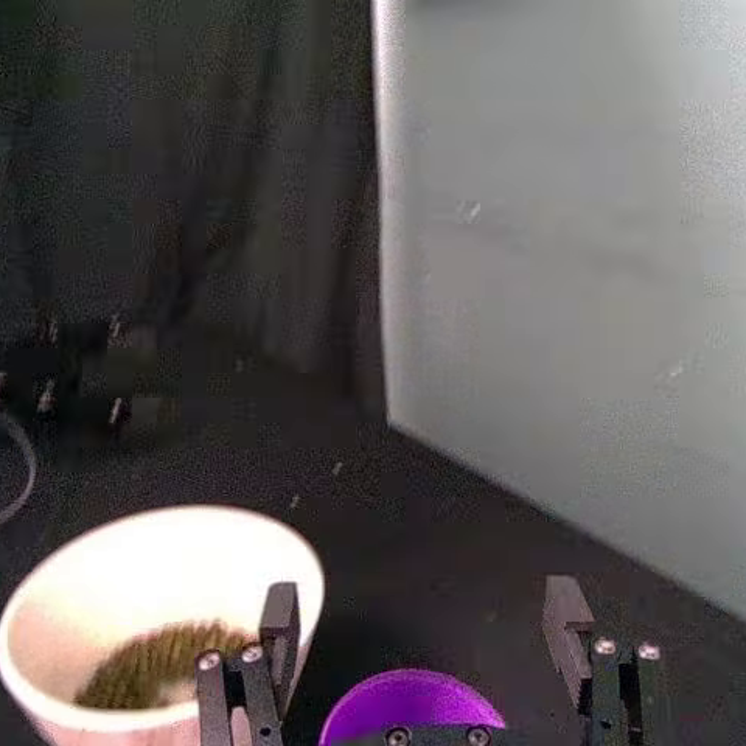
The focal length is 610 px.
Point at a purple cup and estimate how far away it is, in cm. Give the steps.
Position in the image: (409, 698)
Edges: (331, 710), (481, 696)
Apparent size = sqrt((481 - 331)**2 + (710 - 696)**2) = 151 px
Physical size ~ 5.7 cm
Distance from the camera = focal length * physical size / apparent size = 610 * 5.7 / 151 = 23.0 cm
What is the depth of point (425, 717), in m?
0.238
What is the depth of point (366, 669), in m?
0.338
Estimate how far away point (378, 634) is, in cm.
36.5
